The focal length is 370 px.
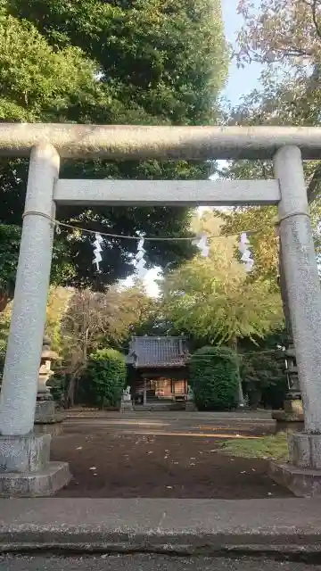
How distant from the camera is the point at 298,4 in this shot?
786 cm

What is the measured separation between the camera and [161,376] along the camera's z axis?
1019 inches

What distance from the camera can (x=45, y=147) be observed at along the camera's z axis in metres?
4.77

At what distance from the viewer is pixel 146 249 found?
37.9ft

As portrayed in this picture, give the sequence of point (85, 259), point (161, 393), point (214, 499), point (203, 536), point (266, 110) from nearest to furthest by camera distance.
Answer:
point (203, 536) < point (214, 499) < point (266, 110) < point (85, 259) < point (161, 393)

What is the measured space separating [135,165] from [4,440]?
685cm

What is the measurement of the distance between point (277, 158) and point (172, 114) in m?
5.24

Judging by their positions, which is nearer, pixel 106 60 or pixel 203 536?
pixel 203 536

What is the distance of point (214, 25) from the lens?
10.6 metres

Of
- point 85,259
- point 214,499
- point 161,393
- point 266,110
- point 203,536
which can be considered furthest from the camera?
point 161,393

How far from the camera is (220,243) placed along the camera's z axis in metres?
22.0

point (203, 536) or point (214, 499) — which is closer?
point (203, 536)

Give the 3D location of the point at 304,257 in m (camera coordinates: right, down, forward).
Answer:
(1.74, -0.34, 4.51)

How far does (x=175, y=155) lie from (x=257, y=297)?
16562mm

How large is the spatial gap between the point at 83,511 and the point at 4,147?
4.25m

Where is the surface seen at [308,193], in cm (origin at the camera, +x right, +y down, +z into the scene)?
(370, -231, 934)

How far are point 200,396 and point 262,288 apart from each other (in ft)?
22.5

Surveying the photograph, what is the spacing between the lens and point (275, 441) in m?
7.14

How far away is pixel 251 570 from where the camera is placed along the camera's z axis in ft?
7.65

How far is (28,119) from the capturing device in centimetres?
757

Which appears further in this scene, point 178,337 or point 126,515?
point 178,337

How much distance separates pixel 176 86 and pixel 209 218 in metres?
13.4

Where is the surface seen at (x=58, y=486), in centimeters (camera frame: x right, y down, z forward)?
(-107, 211, 392)
